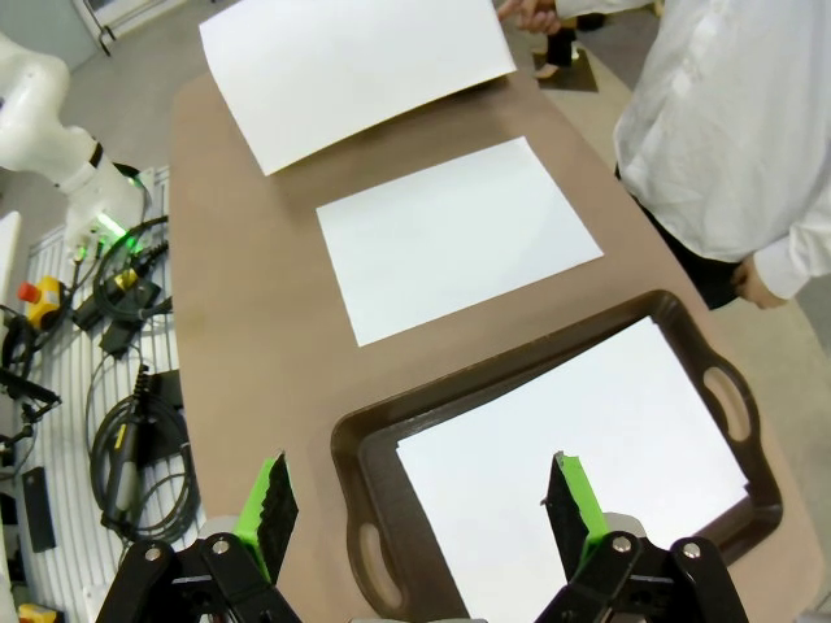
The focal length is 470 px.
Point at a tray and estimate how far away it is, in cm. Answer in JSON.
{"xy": [382, 502], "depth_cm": 42.0}
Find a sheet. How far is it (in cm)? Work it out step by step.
Position in the image: (425, 245)
Edge pixels: (337, 278), (563, 194)
Size in the image = √((563 - 337)² + (278 - 194)²) = 241 px
Real size ≈ 29.5 cm
Depth = focal length × real size / size in the image = 470 × 29.5 / 241 = 57.5 cm
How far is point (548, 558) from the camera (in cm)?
37.7
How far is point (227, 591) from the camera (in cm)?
8.2
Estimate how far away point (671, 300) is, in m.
0.447
